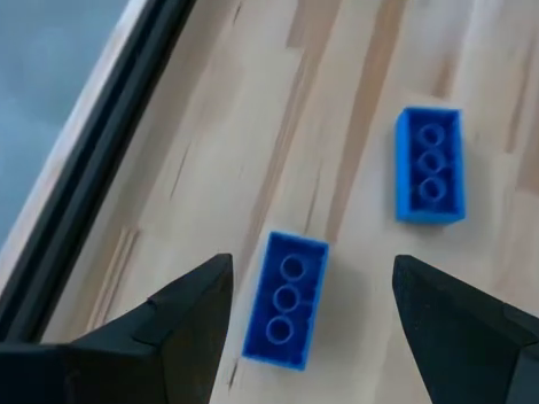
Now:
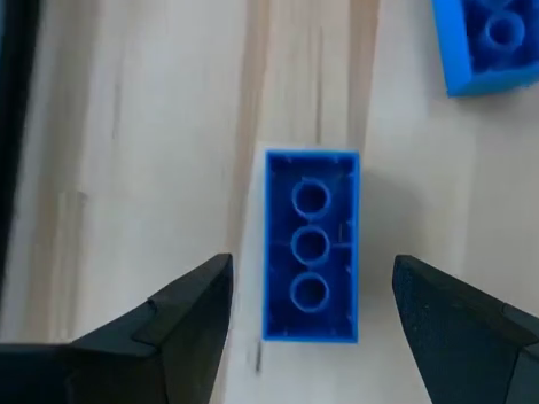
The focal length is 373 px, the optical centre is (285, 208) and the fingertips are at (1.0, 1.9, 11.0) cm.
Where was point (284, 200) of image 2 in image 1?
[275, 265]
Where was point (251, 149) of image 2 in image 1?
[260, 226]
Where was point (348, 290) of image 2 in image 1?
[304, 334]
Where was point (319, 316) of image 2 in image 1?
[282, 347]
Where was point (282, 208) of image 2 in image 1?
[273, 270]
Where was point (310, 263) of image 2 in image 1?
[283, 310]
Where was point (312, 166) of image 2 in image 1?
[298, 247]
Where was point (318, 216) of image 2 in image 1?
[295, 280]
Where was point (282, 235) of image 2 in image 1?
[269, 289]
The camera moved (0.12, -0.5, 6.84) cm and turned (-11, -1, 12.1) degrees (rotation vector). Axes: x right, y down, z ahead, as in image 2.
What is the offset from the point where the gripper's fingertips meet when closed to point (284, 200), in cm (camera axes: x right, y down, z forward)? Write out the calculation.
In image 1: (275, 265)
Lens distortion: small
Without the rotation = (275, 265) rotated by (11, 1, -12.1) degrees = (286, 194)
Disparity in y = 194 - 200 = -6 px, too small to triangulate
Depth by eye ≈ 12.7 cm
Right of the camera = (x - centre x) × depth / focal length = (284 - 285) × 12.7 / 373 = 0.0 cm
Down from the camera = (y - centre y) × depth / focal length = (200 - 208) × 12.7 / 373 = -0.3 cm
Offset = (right, down, depth) - fingertips = (0.0, -0.3, 12.7) - (1.0, 1.9, 11.0) = (-1.0, -2.2, 1.7) cm
Is that point where the fingertips would close? no
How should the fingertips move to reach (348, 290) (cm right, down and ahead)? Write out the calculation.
In image 1: (304, 334)
Lens distortion: small
Without the rotation = (304, 334) rotated by (11, 1, -12.1) degrees = (327, 252)
Disparity in y = 252 - 290 = -38 px
Pixels from centre = 252 - 208 = 44 px
Depth = (focal length × move down - pixels from centre × move ahead) / disparity = (373 × (-0.5) - 44 × 6.84) / (-38) = (-186.5 - 300.96) / (-38) = -487.46 / (-38) = 12.8 cm
Right of the camera = (x - centre x) × depth / focal length = (348 - 285) × 12.8 / 373 = 2.2 cm
Down from the camera = (y - centre y) × depth / focal length = (290 - 208) × 12.8 / 373 = 2.8 cm
Offset = (right, down, depth) - fingertips = (2.2, 2.8, 12.8) - (1.0, 1.9, 11.0) = (1.2, 0.9, 1.8) cm
Is that point where the fingertips would close? maybe
